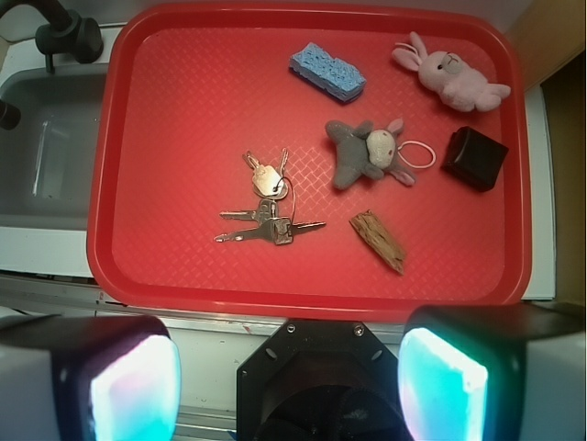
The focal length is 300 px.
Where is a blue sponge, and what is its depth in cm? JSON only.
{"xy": [327, 74], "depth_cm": 28.2}
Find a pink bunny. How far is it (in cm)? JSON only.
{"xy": [448, 77], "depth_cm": 26.4}
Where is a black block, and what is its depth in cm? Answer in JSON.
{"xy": [474, 159], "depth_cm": 26.3}
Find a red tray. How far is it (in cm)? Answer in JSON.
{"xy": [184, 138], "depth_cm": 30.3}
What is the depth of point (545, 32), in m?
0.237
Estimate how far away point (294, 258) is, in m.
0.286
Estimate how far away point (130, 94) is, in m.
0.311
